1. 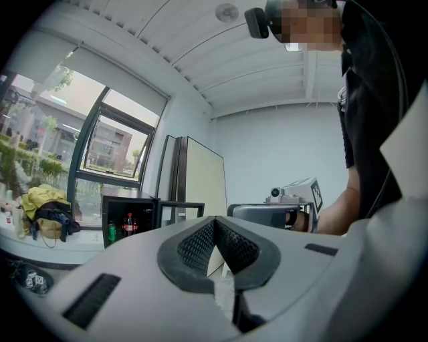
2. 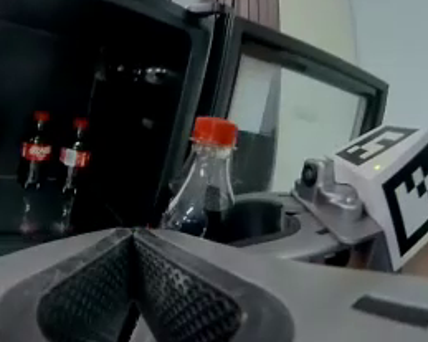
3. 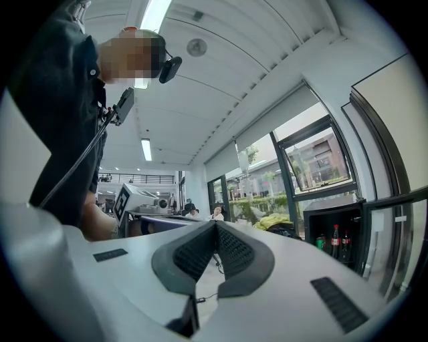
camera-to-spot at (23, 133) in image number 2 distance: 42 cm
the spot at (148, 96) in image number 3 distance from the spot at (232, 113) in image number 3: 162 cm
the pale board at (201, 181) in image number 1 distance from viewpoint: 125 cm
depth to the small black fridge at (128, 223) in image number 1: 63 cm
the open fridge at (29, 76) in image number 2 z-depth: 39 cm
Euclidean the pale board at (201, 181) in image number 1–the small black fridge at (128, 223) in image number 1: 89 cm
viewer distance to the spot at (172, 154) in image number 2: 37 cm
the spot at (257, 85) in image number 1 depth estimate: 133 cm
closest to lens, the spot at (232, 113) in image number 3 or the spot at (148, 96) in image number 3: the spot at (148, 96) in image number 3
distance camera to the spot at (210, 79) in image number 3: 124 cm
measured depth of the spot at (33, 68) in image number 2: 39 cm
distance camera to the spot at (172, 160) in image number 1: 128 cm
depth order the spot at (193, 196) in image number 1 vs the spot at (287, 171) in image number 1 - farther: the spot at (287, 171) in image number 1
